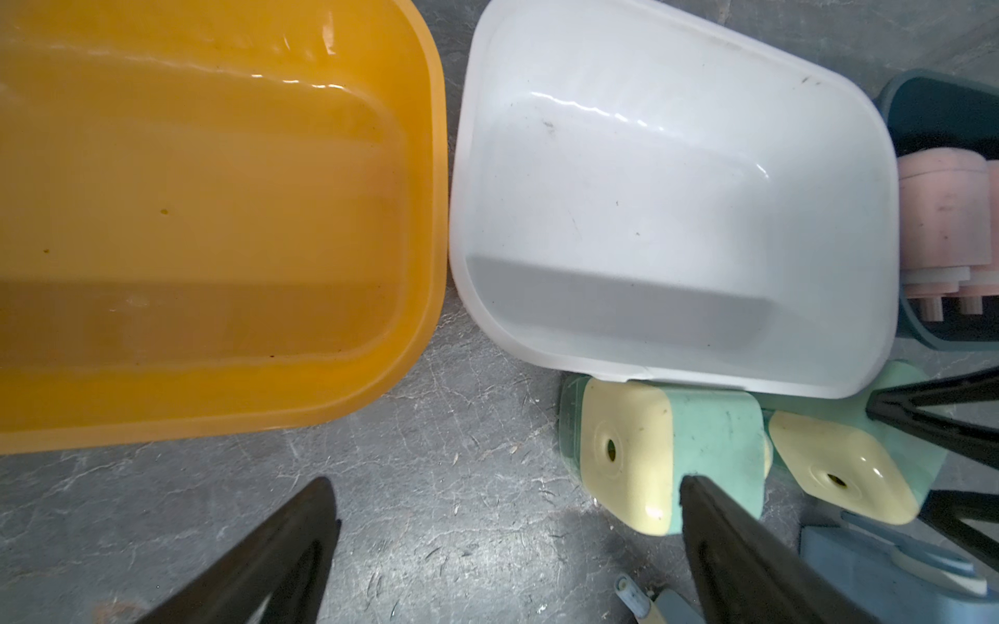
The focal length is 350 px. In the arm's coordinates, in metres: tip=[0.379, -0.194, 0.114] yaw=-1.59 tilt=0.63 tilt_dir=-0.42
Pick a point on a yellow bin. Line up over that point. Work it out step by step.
Yellow bin: at (223, 141)
Going straight down, the gripper lands at: (452, 421)
Gap right in the image ≈ -0.114 m
Gap up in the image ≈ 0.131 m
Image right, in the arm's axes = (cos(yaw), sin(yaw)) = (cos(-1.59), sin(-1.59)) = (-0.019, -1.000)
Image up, in the arm's axes = (-sin(yaw), cos(yaw)) = (1.000, -0.019)
Move = gap right × image right + gap up × image up = -0.114 × (-0.019, -1.000) + 0.131 × (1.000, -0.019) = (0.133, 0.112) m
Target = tip + move = (0.379, -0.194) + (0.133, 0.112) = (0.512, -0.082) m
Distance to move = √(0.133² + 0.112²) = 0.174 m
Lined up before the move (within 0.02 m)? 0.174 ≥ 0.02, so no
